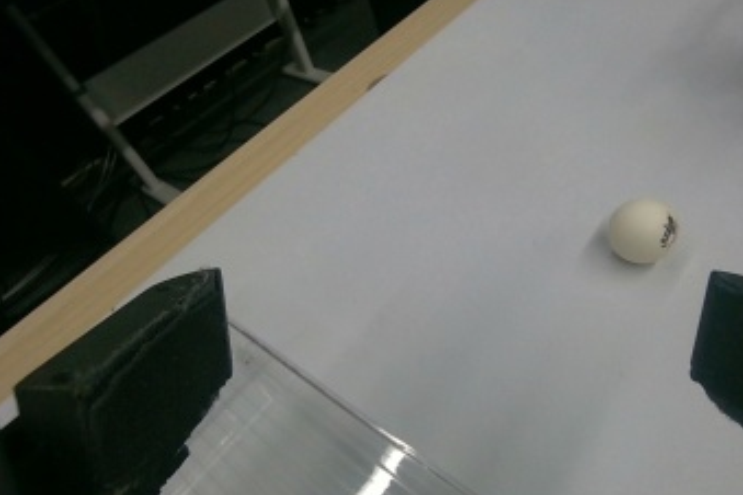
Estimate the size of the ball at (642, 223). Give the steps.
Physical size ~ 3.8 cm
Opposite edges: (642, 200), (642, 263)
Size in the image = 263 - 200 = 63 px
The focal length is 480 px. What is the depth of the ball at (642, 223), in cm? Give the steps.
Distance from the camera = focal length * physical size / size in the image = 480 * 3.8 / 63 = 29.0 cm
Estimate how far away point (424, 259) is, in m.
0.341
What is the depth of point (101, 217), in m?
1.627
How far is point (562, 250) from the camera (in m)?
0.323
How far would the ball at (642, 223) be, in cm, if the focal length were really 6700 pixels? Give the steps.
Distance from the camera = focal length * physical size / size in the image = 6700 * 3.8 / 63 = 404.1 cm
